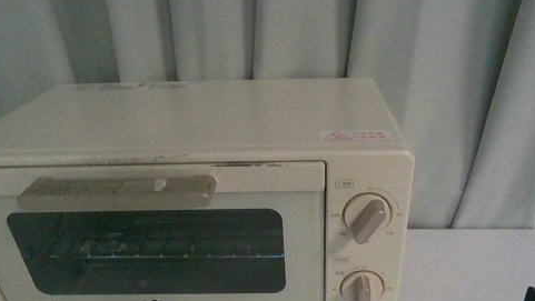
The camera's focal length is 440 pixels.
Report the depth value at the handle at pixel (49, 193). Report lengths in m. 0.297 m
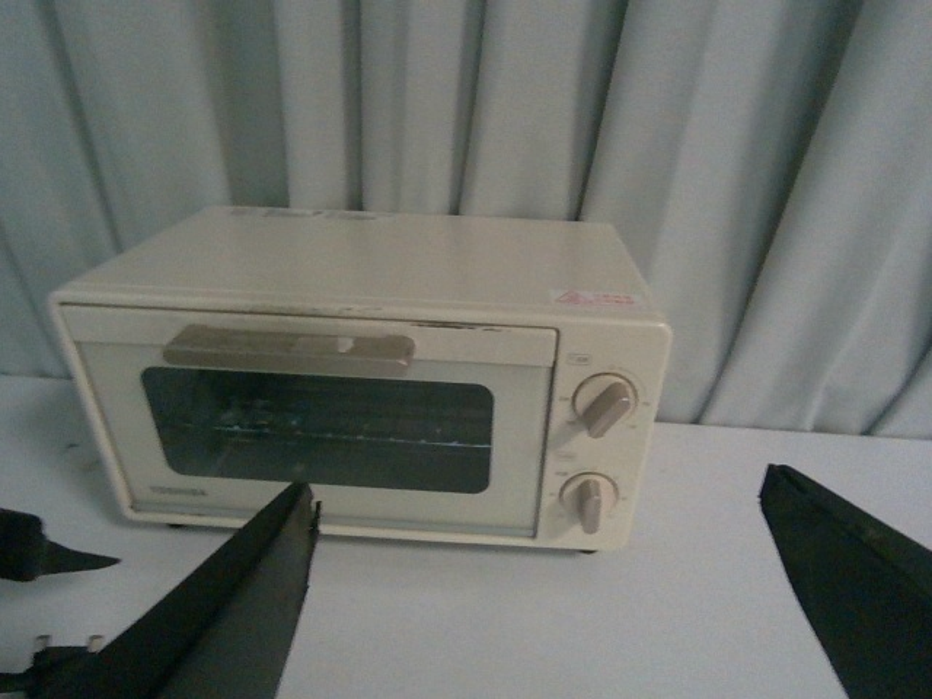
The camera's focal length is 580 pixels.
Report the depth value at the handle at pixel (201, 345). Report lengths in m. 0.304 m
